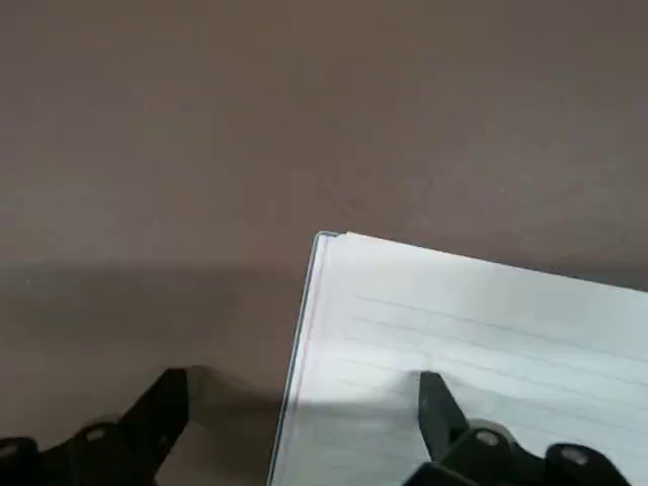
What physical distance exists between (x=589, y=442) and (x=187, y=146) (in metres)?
0.185

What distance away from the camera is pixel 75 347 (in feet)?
0.502

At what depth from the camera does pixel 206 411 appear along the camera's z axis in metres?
0.152

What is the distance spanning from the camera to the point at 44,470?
3.62 inches

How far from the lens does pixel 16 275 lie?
0.154 metres

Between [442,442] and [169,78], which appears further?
[169,78]

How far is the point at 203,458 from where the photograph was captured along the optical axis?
0.498ft

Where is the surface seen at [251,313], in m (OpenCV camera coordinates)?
(-0.029, 0.025, 0.151)

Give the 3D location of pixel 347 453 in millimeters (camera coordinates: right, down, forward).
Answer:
(8, 76, 146)

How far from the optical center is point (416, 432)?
0.144 metres

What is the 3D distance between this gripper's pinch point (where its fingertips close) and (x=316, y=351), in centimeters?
1.6

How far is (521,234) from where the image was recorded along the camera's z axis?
14.7cm

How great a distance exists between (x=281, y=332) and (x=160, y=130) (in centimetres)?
9.2

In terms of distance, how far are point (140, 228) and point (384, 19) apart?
124 mm

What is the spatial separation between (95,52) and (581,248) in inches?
7.97

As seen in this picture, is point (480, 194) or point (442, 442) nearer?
point (442, 442)

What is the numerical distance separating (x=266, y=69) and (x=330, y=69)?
0.025 m

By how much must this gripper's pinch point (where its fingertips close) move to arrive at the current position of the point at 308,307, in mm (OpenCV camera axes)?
(2, -28, -7)

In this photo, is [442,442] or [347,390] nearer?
[442,442]

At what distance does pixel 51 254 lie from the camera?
154mm

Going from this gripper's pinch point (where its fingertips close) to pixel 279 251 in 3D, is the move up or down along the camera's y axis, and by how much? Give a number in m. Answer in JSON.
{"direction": "up", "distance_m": 0.049}

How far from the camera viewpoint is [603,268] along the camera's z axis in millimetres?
145

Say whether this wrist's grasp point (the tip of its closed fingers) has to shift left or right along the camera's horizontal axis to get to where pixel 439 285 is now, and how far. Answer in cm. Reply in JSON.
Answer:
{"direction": "right", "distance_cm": 5.0}

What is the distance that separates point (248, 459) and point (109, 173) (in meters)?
0.124

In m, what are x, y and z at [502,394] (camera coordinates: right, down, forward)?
(0.064, 0.053, 0.142)
